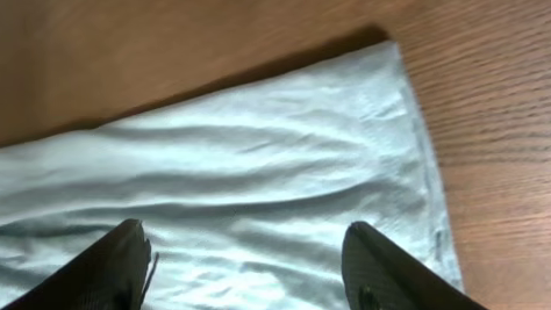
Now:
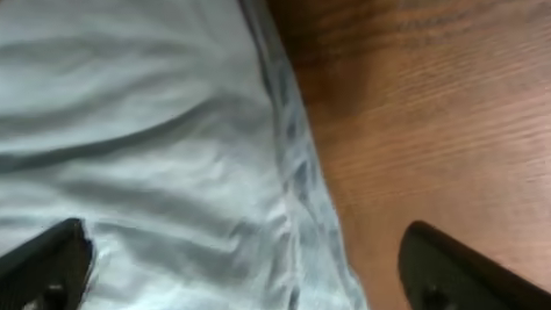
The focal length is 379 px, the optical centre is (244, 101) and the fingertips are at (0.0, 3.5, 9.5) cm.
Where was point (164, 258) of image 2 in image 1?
[316, 294]
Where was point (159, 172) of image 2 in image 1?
[323, 231]
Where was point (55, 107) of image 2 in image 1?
[226, 174]
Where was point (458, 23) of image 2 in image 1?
out of view
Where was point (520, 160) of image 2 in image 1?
out of view
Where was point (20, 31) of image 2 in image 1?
[208, 120]
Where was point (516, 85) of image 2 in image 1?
out of view
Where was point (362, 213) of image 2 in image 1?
[480, 269]
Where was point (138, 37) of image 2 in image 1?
[315, 135]
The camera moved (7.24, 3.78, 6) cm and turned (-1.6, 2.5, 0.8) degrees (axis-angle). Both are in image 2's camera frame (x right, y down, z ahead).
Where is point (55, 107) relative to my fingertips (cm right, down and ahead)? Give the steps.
In image 1: (226, 174)
Lens distortion: small
Without the rotation = (226, 174) rotated by (1.6, -2.5, -0.8) degrees = (210, 164)
Disparity in x = 210 - 55 = 155 px
Pixels from centre = 210 - 244 = -34 px
Depth = (focal length · move right - pixels from centre · move ahead) / disparity = (379 · 7.24 - (-34) · 6) / 155 = (2743.96 - (-204)) / 155 = 2947.96 / 155 = 19.0 cm
Right of the camera = (x - centre x) · depth / focal length = (55 - 244) · 19.0 / 379 = -9.5 cm
Down from the camera = (y - centre y) · depth / focal length = (107 - 101) · 19.0 / 379 = 0.3 cm
From the fingertips = (right, down, depth) - fingertips = (-9.5, 0.3, 19.0) - (0.0, 3.5, 9.5) = (-9.5, -3.2, 9.5) cm
Between the fingers? no
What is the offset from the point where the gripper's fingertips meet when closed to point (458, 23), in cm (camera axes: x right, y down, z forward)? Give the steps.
In image 1: out of view, so can't triangulate
Depth by eye ≈ 10.8 cm
Right of the camera = (x - centre x) · depth / focal length = (458 - 244) · 10.8 / 379 = 6.1 cm
Down from the camera = (y - centre y) · depth / focal length = (23 - 101) · 10.8 / 379 = -2.2 cm
From the fingertips = (right, down, depth) - fingertips = (6.1, -2.2, 10.8) - (0.0, 3.5, 9.5) = (6.1, -5.7, 1.3) cm
Between the fingers? no
